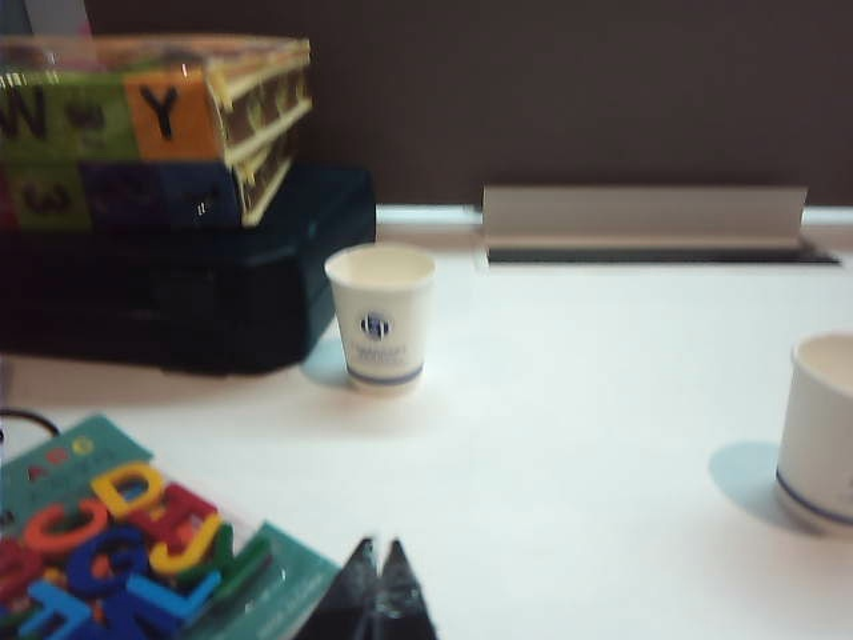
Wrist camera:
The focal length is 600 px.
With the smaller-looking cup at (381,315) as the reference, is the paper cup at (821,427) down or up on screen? down
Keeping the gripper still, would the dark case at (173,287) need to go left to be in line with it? No.
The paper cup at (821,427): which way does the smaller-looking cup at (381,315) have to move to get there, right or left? right
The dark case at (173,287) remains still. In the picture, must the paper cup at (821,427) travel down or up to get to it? up
